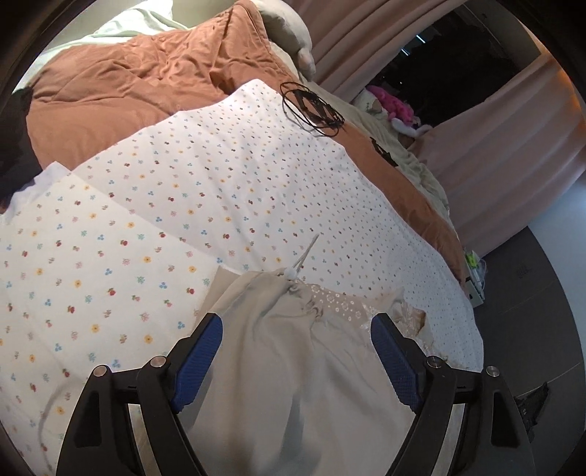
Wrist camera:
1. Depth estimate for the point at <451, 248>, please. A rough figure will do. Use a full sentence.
The range from the camera to the point at <451, 248> is 77 centimetres.
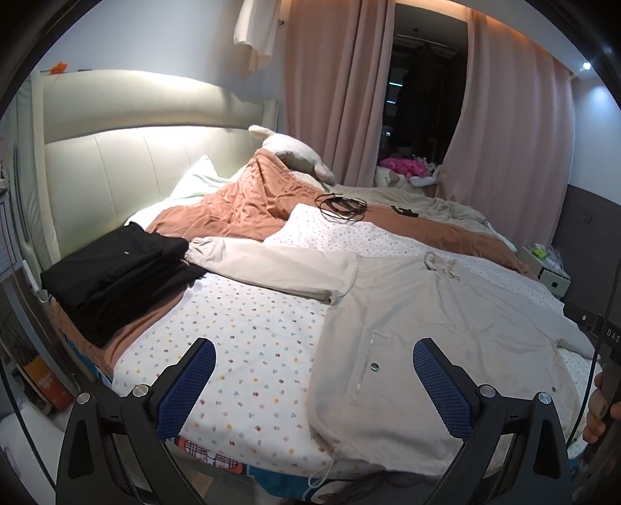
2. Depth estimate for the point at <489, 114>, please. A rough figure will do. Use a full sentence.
The range from the camera to the point at <489, 114> is 114 centimetres.
